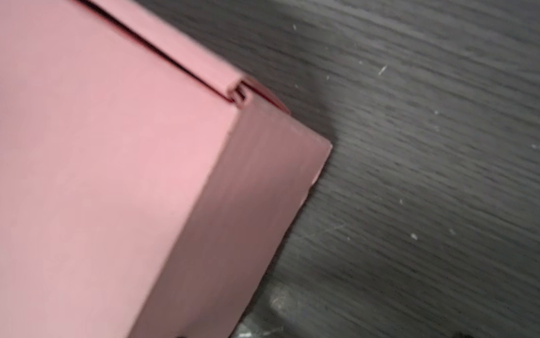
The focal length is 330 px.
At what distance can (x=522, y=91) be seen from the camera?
0.09 meters

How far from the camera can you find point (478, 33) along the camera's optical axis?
9.4 cm

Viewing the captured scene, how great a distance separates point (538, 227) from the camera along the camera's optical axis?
88mm

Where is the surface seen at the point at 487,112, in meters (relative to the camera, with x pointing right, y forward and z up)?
(0.067, 0.093, 0.016)

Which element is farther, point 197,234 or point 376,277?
point 376,277

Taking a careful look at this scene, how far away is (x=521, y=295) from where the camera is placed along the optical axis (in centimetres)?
9.0

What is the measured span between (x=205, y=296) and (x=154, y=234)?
0.088 feet

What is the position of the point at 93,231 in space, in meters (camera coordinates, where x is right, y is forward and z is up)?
(-0.042, 0.090, -0.014)

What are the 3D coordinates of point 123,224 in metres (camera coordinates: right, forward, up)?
(-0.034, 0.087, -0.012)

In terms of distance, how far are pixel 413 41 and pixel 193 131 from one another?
0.07 metres

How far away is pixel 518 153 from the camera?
9.0cm

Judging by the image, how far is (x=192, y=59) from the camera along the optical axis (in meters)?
0.08

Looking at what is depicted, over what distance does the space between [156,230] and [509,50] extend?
10.9 centimetres

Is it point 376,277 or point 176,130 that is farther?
point 376,277

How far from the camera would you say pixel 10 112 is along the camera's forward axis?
101mm

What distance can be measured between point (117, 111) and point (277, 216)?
51 mm

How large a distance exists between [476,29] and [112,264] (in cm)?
11.8

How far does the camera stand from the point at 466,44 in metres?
0.10

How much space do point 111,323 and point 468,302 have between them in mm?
98

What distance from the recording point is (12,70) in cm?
10.1
